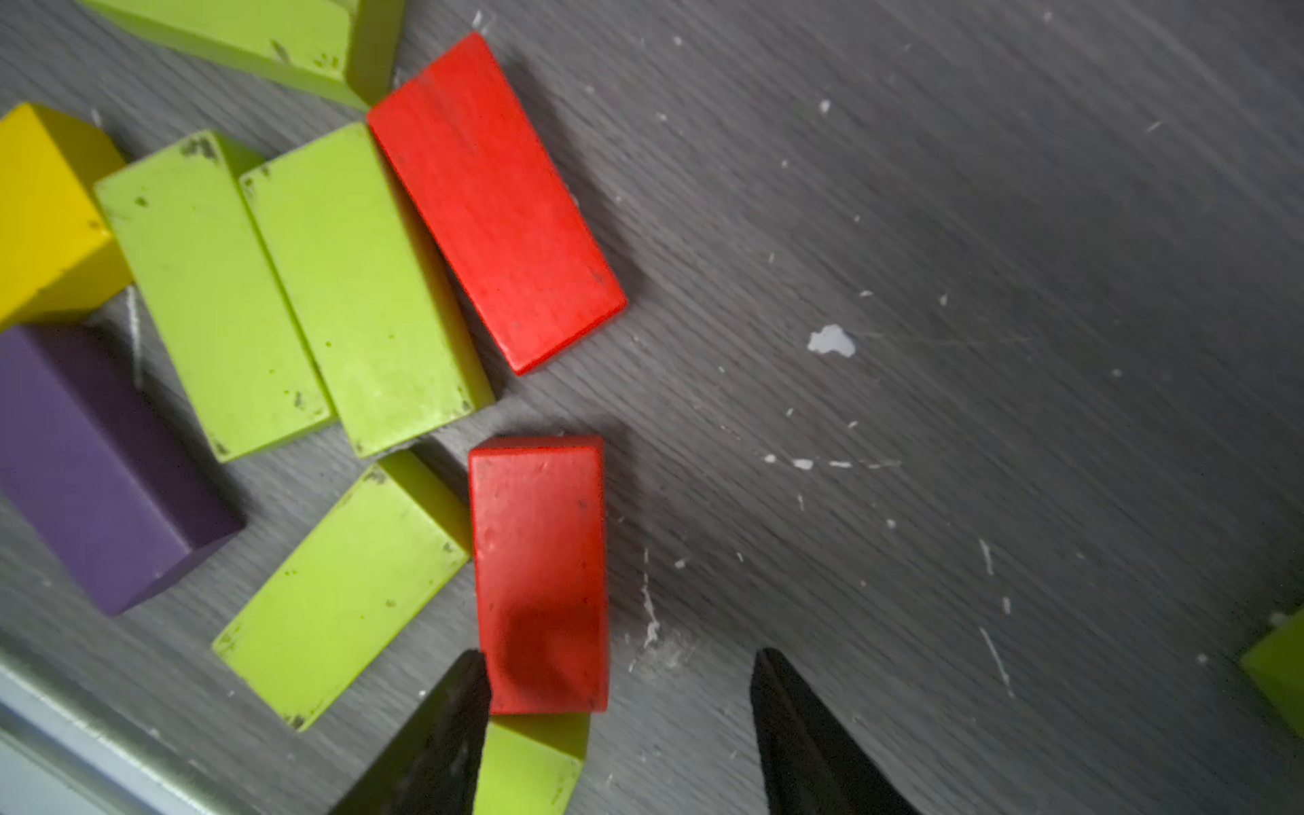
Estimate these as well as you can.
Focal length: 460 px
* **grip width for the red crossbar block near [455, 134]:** 2.8 cm.
